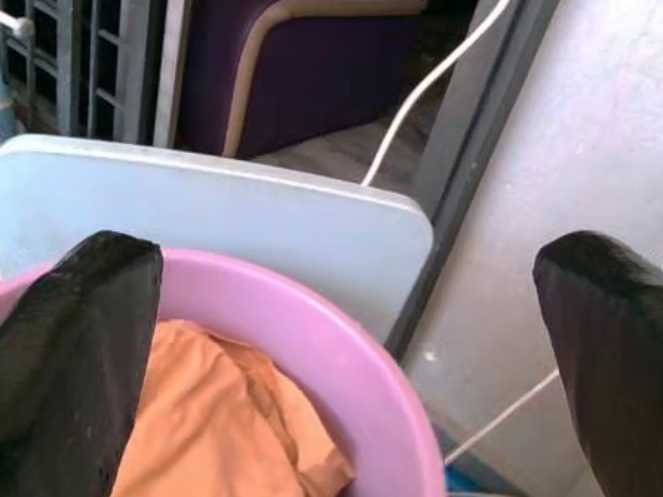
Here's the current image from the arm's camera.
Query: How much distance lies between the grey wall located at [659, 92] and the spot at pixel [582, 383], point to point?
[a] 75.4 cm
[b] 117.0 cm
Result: a
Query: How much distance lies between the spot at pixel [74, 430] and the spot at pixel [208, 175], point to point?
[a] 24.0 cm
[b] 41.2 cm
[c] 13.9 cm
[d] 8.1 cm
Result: b
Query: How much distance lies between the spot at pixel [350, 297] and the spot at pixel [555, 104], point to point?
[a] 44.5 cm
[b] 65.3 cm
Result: a
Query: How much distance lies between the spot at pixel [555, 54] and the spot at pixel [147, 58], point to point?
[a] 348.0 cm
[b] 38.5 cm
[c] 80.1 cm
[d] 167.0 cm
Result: c
